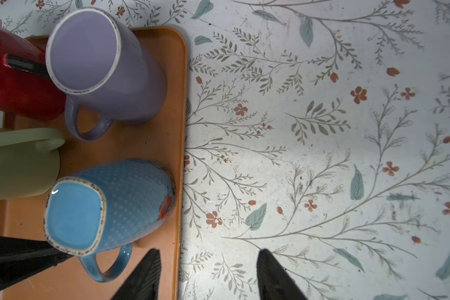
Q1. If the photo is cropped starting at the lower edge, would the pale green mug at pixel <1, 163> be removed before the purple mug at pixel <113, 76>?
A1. Yes

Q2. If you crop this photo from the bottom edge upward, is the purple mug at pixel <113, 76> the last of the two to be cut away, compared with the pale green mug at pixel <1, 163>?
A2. Yes

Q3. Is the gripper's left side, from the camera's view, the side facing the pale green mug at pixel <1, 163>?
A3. Yes

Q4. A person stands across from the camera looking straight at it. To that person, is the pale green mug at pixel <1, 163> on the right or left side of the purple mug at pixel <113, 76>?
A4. Right

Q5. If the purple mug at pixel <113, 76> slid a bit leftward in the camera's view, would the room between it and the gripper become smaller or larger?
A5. Larger

